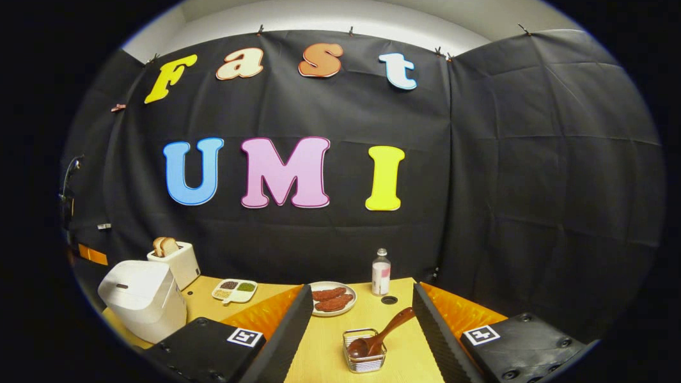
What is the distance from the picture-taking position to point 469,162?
2.815 ft

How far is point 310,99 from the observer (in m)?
0.806

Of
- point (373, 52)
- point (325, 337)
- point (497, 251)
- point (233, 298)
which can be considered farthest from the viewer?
point (373, 52)

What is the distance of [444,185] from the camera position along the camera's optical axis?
0.957 meters

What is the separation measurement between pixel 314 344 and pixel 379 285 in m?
0.319

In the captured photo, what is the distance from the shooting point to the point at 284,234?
79.6 cm

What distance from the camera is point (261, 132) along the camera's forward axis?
0.757 meters

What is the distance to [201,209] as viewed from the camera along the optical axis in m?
0.716

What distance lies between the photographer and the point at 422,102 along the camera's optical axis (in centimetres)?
97.0

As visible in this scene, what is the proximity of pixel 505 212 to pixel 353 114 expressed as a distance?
817mm

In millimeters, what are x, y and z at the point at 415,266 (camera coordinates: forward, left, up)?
(919, -373, -433)

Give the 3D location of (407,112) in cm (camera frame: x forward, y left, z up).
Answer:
(94.0, -33.3, 46.1)

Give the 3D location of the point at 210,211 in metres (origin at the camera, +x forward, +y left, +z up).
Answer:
(0.727, 0.548, -0.088)

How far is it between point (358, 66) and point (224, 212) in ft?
3.296

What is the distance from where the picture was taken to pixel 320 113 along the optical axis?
818 mm

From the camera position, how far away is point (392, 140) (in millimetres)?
909

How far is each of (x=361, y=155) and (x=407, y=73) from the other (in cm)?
67.3

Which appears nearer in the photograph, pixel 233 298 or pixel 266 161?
pixel 233 298

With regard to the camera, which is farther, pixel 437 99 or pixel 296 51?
pixel 437 99

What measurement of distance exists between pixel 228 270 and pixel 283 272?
0.258m

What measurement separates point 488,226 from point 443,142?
0.549 m

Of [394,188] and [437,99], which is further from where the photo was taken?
[437,99]

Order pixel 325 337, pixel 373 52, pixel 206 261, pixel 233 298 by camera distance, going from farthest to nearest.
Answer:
pixel 373 52, pixel 206 261, pixel 233 298, pixel 325 337
